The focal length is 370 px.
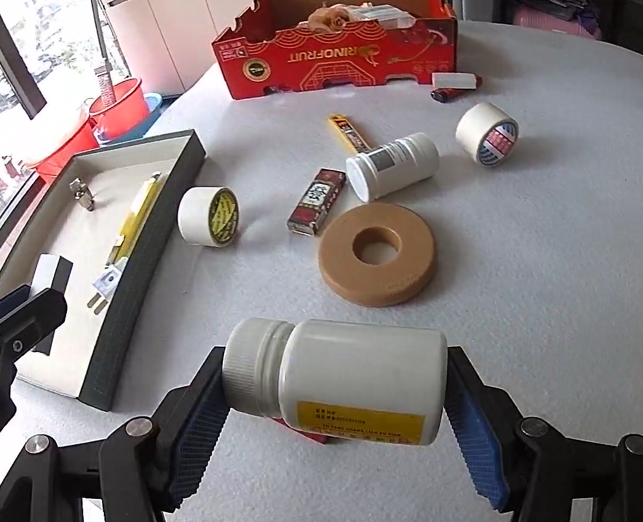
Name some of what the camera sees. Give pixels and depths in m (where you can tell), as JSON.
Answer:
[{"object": "red carton", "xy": [333, 51], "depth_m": 0.387}, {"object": "small dark packet", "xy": [317, 201], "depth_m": 0.304}, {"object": "tray", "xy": [150, 258], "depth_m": 0.301}, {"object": "tan ring", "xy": [376, 252]}, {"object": "white pill bottle", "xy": [339, 389], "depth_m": 0.092}]

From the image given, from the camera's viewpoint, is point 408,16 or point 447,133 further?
point 408,16

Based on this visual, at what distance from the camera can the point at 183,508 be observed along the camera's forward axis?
18.8cm

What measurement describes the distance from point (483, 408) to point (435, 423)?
0.01 metres

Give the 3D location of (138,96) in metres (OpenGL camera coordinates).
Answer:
(-0.804, 0.706, -1.375)

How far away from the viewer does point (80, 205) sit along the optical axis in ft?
1.19

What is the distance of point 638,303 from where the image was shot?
20.5 cm

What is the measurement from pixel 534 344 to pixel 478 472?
172 millimetres

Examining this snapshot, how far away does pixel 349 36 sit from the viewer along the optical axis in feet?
1.20

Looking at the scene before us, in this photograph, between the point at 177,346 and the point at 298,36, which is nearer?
the point at 177,346

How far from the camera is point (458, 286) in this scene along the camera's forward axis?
0.25 m

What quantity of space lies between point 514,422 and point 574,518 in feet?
0.54

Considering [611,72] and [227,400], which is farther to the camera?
[611,72]

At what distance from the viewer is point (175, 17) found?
1210 mm

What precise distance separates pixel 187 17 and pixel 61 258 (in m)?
1.49

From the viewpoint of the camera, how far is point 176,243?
323 mm

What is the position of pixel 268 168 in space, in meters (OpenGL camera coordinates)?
(-0.053, 0.091, -0.359)

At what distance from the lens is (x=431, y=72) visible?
0.39m
